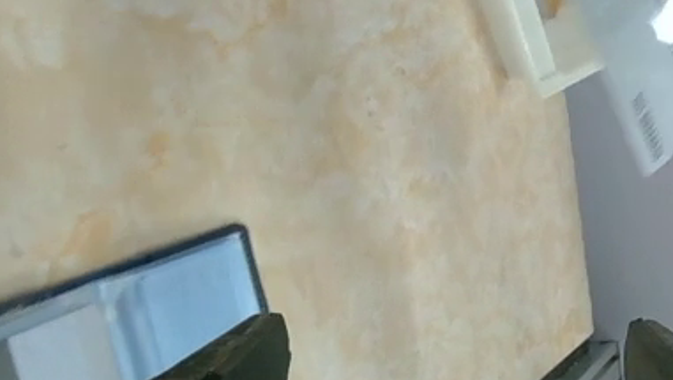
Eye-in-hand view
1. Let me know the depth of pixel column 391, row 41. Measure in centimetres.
Looks like 47.3cm.
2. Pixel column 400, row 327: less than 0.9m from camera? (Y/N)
Y.
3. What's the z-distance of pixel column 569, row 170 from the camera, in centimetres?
72.6cm or so.
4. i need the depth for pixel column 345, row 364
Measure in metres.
0.399m, roughly.
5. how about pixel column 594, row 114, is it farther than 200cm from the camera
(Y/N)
N.
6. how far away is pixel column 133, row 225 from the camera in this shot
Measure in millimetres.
The camera is 303mm from pixel column 133, row 225.
